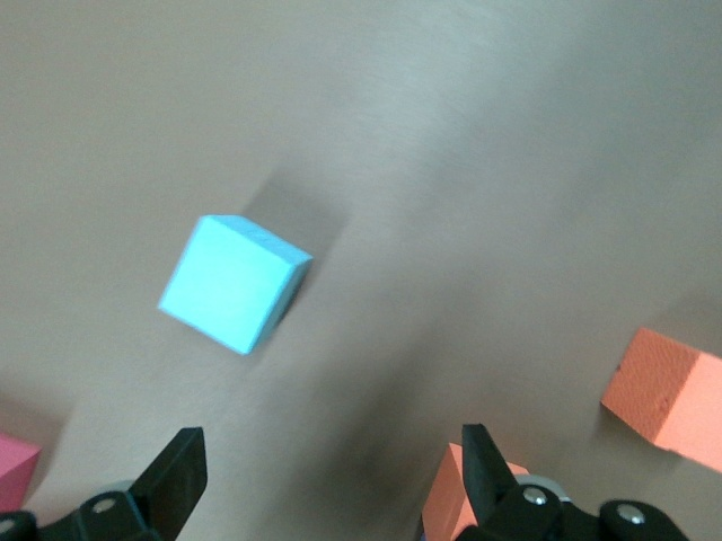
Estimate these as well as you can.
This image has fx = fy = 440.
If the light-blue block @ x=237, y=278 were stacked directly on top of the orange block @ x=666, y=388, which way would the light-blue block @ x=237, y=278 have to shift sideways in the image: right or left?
right
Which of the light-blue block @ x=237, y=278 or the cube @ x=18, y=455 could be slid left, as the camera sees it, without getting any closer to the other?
the cube
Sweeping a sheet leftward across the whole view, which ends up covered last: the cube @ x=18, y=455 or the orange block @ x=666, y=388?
the cube
